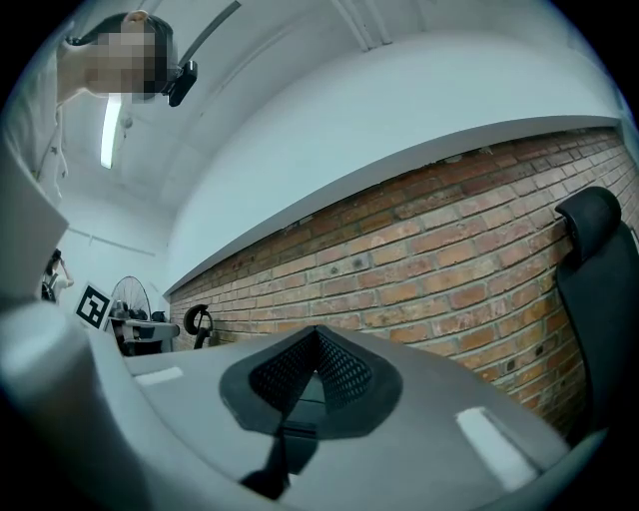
<question>camera to the surface at (297, 154) distance pls
Round it.</question>
<answer>52 cm</answer>
<question>Does the camera see the surface at (181, 266) at a greater distance than the surface at (325, 191)? Return a boolean.</question>
<answer>True</answer>
<question>Can you tell how far the surface at (428, 193) is from the camera? Round it.</question>
<answer>39 cm</answer>
<question>Does the camera see the surface at (303, 190) at a greater distance than the surface at (216, 182)? Return a boolean.</question>
<answer>False</answer>
<question>How far off is the surface at (303, 190) from the surface at (297, 154)? Round it.</question>
<answer>19 cm</answer>
<question>Estimate how far from the lens the surface at (206, 231) is. Round it.</question>
<answer>86 cm</answer>
